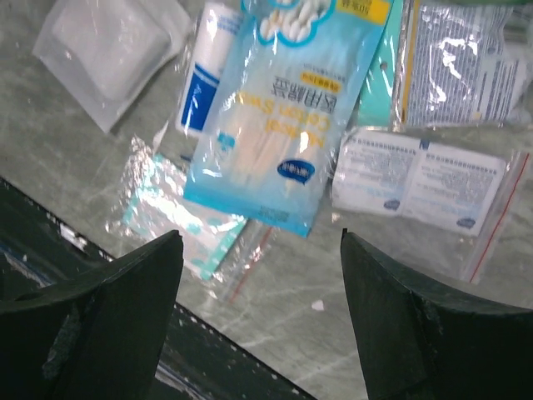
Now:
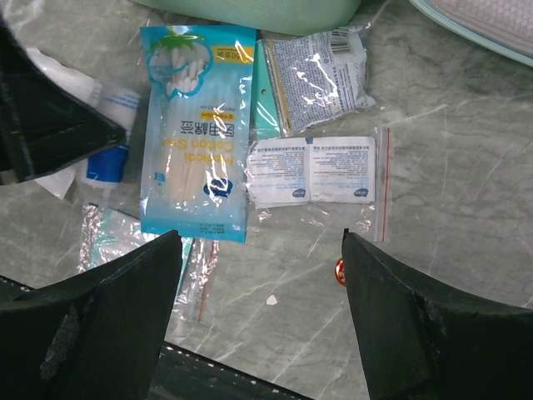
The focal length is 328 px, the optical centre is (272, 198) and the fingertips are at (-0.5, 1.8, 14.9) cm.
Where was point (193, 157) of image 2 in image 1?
[276, 126]
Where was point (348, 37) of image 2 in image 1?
[530, 23]
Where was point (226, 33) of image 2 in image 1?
out of view
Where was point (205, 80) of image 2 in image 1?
[319, 31]
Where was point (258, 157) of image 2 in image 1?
[356, 149]
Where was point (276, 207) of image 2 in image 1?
[359, 212]
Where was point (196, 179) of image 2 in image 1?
[273, 154]
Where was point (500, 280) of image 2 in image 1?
out of view
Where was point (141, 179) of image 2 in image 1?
[200, 136]
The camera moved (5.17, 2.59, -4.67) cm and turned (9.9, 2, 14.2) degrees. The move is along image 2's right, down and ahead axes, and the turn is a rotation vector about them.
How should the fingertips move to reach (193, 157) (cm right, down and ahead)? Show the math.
Same point in image 1: (276, 126)
Lens distortion: small
Corrected for the turn = (276, 126) rotated by (-9.9, -2, -14.2) degrees = (254, 186)
Shift in x = 254 - 193 = 61 px
Pixels from centre = 254 - 272 = -18 px
Depth = (focal length * move right - pixels from centre * move ahead) / shift = (328 * 5.17 - (-18) * (-4.67)) / 61 = (1695.76 - 84.06) / 61 = 1611.7 / 61 = 26.4 cm
Right of the camera = (x - centre x) * depth / focal length = (193 - 272) * 26.4 / 328 = -6.4 cm
Down from the camera = (y - centre y) * depth / focal length = (157 - 198) * 26.4 / 328 = -3.3 cm
From the fingertips = (right, down, depth) - fingertips = (-6.4, -3.3, 26.4) - (-0.5, 1.8, 14.9) = (-5.9, -5.1, 11.5) cm
Between the fingers? no
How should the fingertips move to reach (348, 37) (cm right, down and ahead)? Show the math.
Same point in image 1: (530, 23)
Lens distortion: small
Corrected for the turn = (530, 23) rotated by (-9.9, -2, -14.2) degrees = (453, 44)
Shift in x = 453 - 348 = 105 px
Pixels from centre = 453 - 272 = 181 px
Depth = (focal length * move right - pixels from centre * move ahead) / shift = (328 * 5.17 - 181 * (-4.67)) / 105 = (1695.76 - (-845.27)) / 105 = 2541.03 / 105 = 24.2 cm
Right of the camera = (x - centre x) * depth / focal length = (348 - 272) * 24.2 / 328 = 5.6 cm
Down from the camera = (y - centre y) * depth / focal length = (37 - 198) * 24.2 / 328 = -11.9 cm
From the fingertips = (right, down, depth) - fingertips = (5.6, -11.9, 24.2) - (-0.5, 1.8, 14.9) = (6.1, -13.7, 9.3) cm
Between the fingers? no
